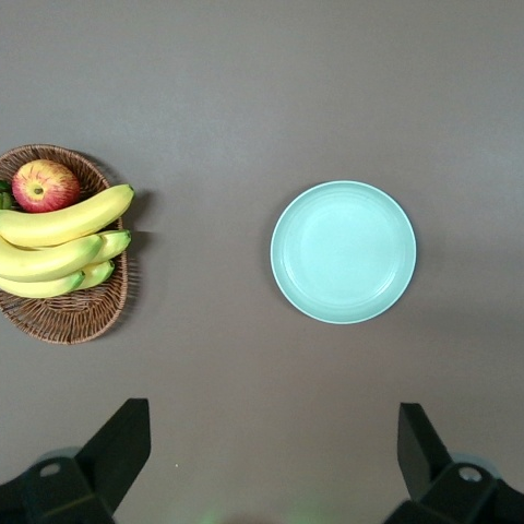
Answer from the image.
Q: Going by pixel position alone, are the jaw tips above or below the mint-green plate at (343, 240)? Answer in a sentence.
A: The jaw tips appear below the mint-green plate at (343, 240) in the image.
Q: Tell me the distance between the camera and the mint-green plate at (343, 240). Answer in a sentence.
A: The depth of the mint-green plate at (343, 240) is 23 in.
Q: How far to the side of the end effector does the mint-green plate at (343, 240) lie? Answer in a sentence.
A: With respect to the gripper tips, the lateral displacement of the mint-green plate at (343, 240) is 3 in to the right.
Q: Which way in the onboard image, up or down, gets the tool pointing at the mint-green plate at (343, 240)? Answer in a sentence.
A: In the wrist camera frame, the gripper points at the mint-green plate at (343, 240) by going up.
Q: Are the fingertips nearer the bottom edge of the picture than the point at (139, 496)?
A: No.
